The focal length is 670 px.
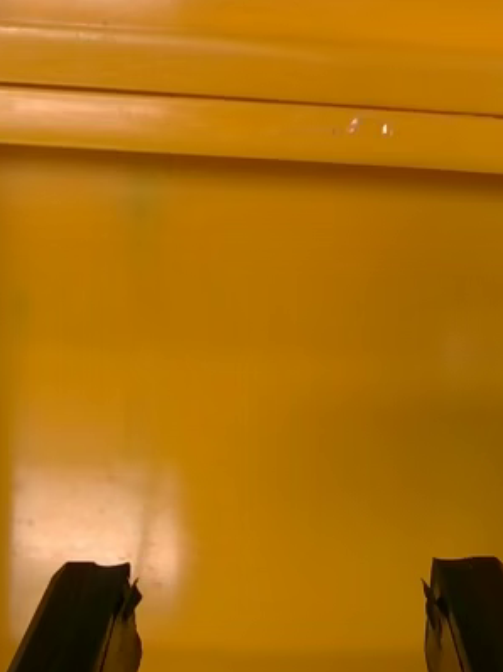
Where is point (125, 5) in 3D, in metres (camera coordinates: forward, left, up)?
(0.222, 0.044, 0.115)

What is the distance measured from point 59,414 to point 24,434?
18 millimetres

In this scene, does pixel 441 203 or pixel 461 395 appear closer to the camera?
pixel 441 203

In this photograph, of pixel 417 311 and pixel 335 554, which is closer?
pixel 417 311

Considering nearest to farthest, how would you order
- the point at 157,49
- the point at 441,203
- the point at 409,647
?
1. the point at 157,49
2. the point at 441,203
3. the point at 409,647

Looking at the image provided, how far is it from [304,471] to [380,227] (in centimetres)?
10.8

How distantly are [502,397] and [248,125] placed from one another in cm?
16.4

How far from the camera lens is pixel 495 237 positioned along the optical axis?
0.25 m

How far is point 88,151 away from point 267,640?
0.752ft

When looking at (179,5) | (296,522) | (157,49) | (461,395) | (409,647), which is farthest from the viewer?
(409,647)

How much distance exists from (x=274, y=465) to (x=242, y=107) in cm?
16.0

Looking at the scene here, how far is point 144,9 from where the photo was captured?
8.77 inches

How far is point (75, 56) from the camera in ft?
0.56

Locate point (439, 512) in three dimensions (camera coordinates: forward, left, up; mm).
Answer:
(291, -82, -76)

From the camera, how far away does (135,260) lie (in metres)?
0.25

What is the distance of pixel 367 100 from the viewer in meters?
0.17

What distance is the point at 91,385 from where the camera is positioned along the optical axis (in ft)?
0.90

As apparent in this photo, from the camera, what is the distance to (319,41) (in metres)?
0.23

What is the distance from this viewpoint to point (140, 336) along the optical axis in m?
0.27

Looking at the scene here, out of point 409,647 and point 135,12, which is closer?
point 135,12

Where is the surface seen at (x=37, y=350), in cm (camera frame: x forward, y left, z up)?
(26.8, 8.4, -0.5)

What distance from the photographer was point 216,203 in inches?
9.67

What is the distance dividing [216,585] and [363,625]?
70 millimetres
